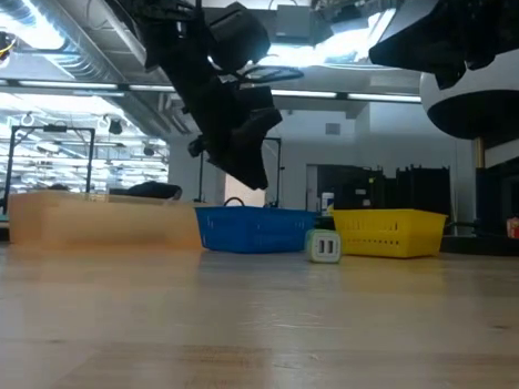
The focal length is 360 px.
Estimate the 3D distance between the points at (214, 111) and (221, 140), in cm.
3.9
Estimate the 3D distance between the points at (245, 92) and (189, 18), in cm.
10.8
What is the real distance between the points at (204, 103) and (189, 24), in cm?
9.3
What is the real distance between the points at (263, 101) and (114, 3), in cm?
21.1
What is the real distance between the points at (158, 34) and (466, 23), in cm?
32.8
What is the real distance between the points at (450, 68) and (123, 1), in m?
0.359
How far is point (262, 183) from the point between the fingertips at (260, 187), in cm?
1.8
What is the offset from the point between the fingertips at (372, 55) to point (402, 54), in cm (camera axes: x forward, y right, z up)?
-1.6, 2.2, -0.5
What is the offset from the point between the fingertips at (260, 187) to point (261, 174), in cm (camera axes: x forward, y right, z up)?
-2.1, 0.2, 1.8
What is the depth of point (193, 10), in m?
0.423
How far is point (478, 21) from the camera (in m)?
0.282
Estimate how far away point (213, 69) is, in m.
0.448
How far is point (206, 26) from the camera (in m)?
0.440
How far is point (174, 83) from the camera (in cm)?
44.2
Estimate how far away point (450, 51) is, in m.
0.297
